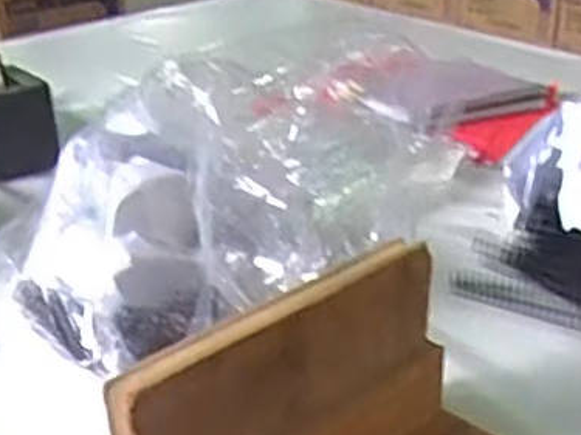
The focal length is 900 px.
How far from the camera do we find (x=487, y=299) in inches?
27.36

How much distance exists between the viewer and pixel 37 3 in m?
1.78

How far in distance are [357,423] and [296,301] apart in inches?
3.34

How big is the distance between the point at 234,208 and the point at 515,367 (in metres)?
0.23

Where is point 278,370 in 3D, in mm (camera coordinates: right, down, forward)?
(-6, 77, 448)

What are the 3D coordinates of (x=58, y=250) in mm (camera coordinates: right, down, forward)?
(-161, 23, 628)

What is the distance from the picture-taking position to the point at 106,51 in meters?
1.40

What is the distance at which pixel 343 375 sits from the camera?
0.49 meters

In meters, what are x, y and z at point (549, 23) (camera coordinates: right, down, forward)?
(0.595, -0.444, 2.082)

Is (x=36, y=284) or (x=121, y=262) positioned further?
(x=36, y=284)

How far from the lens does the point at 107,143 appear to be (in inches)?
23.93

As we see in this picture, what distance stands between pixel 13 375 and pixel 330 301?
0.26 meters

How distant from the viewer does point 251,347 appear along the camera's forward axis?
0.44 metres

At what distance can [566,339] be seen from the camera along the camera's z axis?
64.6cm

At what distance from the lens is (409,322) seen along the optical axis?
522 mm

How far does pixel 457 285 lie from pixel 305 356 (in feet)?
0.92

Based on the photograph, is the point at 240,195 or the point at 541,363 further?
the point at 541,363

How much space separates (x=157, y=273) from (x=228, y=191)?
0.243 feet

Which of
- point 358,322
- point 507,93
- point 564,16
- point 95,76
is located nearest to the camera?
point 358,322

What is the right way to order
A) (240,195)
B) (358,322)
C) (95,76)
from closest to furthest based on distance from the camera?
1. (358,322)
2. (240,195)
3. (95,76)

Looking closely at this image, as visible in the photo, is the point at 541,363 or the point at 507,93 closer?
the point at 541,363

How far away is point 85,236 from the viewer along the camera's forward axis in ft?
1.97

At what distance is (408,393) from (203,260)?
15.8 centimetres
